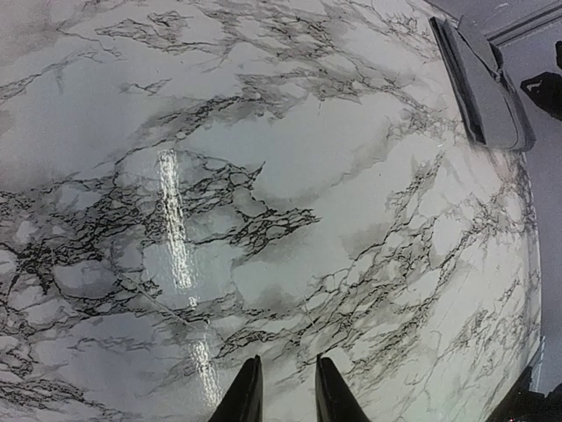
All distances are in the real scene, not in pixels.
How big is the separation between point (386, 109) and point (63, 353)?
33.3cm

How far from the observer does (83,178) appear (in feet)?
0.49

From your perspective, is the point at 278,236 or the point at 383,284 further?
the point at 383,284

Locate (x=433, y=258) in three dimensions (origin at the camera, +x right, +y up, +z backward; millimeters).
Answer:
(152, -43, -279)

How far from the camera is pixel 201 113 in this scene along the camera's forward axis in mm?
188

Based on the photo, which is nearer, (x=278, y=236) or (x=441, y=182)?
(x=278, y=236)

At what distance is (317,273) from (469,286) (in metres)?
0.23

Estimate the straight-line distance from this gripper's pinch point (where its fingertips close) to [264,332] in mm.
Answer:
104

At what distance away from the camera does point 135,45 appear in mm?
169

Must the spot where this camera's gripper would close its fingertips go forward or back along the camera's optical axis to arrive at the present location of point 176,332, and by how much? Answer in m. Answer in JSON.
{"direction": "forward", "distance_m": 0.073}

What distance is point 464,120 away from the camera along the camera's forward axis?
1.145 feet

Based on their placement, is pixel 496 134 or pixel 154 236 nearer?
pixel 154 236

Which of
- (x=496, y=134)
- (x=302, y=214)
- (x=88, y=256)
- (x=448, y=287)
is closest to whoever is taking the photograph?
(x=88, y=256)

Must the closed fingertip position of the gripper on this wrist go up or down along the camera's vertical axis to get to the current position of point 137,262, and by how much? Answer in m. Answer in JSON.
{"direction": "up", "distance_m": 0.026}

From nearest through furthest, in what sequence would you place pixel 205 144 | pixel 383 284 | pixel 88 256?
pixel 88 256
pixel 205 144
pixel 383 284

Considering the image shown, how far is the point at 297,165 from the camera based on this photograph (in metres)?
0.22

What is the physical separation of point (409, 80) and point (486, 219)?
213mm

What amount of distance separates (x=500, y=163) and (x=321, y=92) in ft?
1.18

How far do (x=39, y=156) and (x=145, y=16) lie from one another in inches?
5.06

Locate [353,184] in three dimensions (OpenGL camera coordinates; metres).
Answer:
(0.055, 0.027, -0.240)

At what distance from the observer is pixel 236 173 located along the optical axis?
19.5 centimetres

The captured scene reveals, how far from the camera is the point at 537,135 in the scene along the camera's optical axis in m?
0.47

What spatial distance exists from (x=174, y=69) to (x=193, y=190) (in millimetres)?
90

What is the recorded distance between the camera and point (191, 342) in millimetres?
170

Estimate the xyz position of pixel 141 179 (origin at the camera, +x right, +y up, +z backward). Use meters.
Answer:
(-0.089, 0.023, -0.167)

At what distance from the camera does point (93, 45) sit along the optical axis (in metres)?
0.15

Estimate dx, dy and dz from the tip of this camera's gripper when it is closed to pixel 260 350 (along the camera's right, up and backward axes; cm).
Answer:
(-1.9, -3.8, -9.6)
